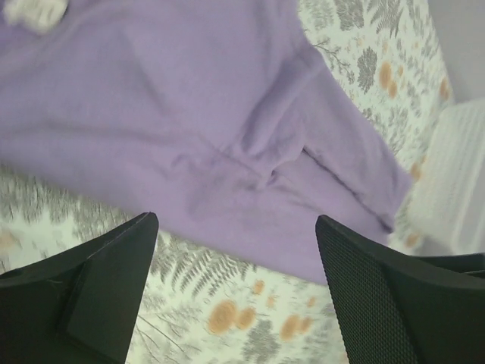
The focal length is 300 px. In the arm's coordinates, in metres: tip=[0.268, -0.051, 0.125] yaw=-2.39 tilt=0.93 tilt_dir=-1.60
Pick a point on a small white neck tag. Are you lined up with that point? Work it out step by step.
Small white neck tag: at (39, 15)
Spot straight below the gripper: (132, 178)
Gap right in the image ≈ -0.046 m
Gap up in the image ≈ 0.107 m
Image right, in the arm's axes = (cos(yaw), sin(yaw)) = (cos(-2.39), sin(-2.39)) = (-0.731, -0.683)
Image up, in the arm's axes = (-sin(yaw), cos(yaw)) = (0.683, -0.731)
Move = gap right × image right + gap up × image up = -0.046 × (-0.731, -0.683) + 0.107 × (0.683, -0.731) = (0.107, -0.047) m
New position = tip + move = (0.268, -0.051) + (0.107, -0.047) = (0.375, -0.098) m
Distance to move = √(0.107² + (-0.047)²) = 0.117 m
Lined up (within 0.02 m)? 0.117 ≥ 0.02, so no
